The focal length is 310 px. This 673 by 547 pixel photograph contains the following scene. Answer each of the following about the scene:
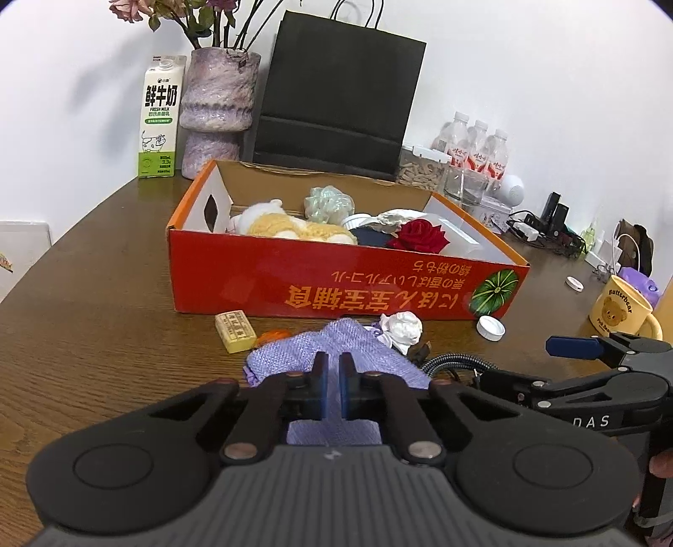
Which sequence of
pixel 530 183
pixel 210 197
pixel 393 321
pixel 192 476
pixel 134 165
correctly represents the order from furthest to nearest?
pixel 530 183, pixel 134 165, pixel 210 197, pixel 393 321, pixel 192 476

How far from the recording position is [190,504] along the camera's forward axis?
0.040 meters

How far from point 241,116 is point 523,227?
66.9cm

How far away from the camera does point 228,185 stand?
39.4 centimetres

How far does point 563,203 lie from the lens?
78.2 centimetres

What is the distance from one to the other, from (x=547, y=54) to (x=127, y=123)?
104.5cm

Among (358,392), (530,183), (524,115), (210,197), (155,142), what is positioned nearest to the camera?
(358,392)

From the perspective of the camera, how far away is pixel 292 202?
427mm

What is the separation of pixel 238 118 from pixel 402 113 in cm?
28.5

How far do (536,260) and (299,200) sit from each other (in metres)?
0.484

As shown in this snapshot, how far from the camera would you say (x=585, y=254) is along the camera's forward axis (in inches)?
29.66

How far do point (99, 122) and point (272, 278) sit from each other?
25.62 inches

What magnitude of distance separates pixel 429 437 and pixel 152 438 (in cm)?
6.3

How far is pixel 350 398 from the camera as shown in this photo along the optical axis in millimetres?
96

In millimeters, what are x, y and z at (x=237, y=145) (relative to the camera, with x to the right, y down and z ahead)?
(-177, -250, 519)

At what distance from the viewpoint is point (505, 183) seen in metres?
0.665

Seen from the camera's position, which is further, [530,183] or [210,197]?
[530,183]

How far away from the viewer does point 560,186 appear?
0.746 m

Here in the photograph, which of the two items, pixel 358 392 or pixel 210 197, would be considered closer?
pixel 358 392

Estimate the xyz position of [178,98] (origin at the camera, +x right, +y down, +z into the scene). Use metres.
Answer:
(-0.275, -0.327, 0.439)

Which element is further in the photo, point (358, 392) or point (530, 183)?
point (530, 183)

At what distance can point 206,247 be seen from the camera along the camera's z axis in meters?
0.197

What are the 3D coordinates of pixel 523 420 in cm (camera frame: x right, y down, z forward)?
(4.8, 3.5, 6.3)
